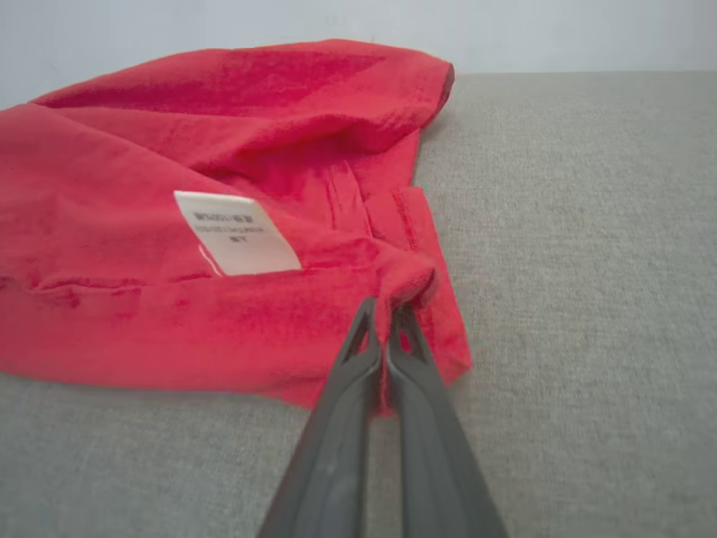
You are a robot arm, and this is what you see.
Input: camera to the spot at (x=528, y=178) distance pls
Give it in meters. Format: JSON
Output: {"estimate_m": 0.202}
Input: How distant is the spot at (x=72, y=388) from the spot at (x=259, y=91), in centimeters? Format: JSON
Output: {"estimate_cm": 20.7}
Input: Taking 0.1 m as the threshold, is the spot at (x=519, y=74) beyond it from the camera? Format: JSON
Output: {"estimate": true}
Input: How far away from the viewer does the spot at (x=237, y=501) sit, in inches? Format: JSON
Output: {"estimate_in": 4.7}
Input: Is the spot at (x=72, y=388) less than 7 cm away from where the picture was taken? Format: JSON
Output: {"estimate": false}
